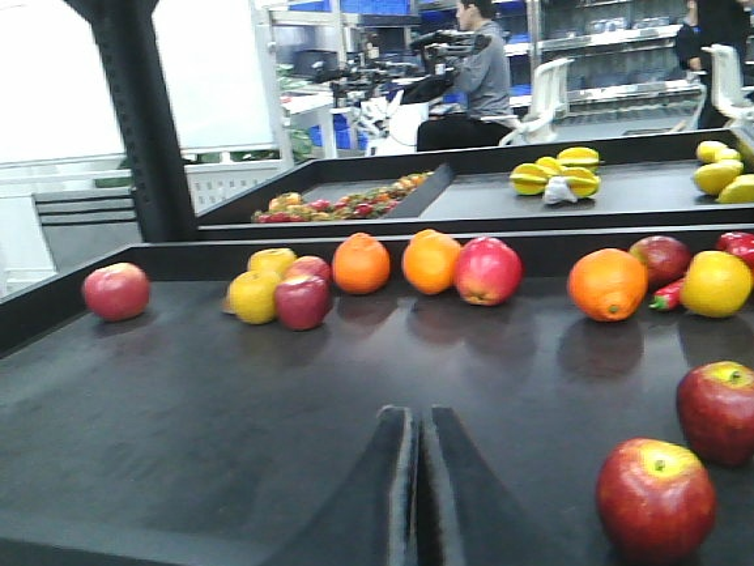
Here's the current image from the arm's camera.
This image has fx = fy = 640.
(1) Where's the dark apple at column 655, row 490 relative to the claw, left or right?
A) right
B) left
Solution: A
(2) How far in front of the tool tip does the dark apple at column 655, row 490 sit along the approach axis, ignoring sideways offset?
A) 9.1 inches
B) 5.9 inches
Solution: A
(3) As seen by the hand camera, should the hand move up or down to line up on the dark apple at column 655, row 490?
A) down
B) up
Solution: A
